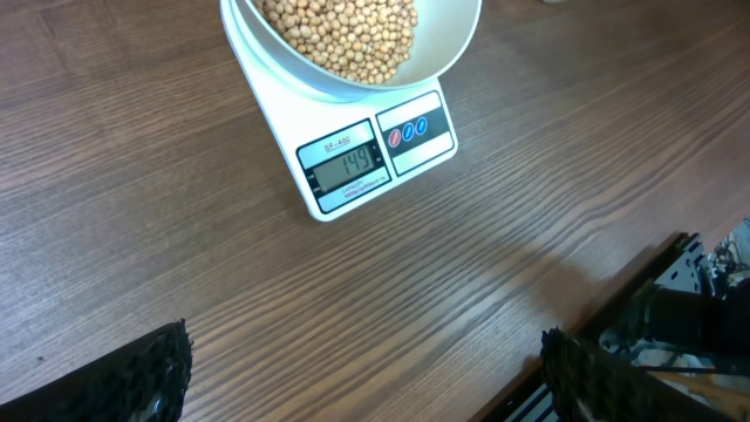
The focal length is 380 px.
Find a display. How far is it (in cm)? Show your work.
Pixel: (353, 164)
Edge pixels: (319, 181), (370, 155)
Size in the image = sqrt((370 - 319)^2 + (181 - 155)^2) = 57 px
True size: about 4.7 cm
Distance from the camera = focal length * true size / size in the image = 380 * 4.7 / 57 = 31.3 cm
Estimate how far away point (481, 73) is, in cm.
38.2
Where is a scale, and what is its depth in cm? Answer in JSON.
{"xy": [363, 144], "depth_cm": 30.5}
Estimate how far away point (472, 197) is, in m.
0.374
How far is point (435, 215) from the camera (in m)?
0.356
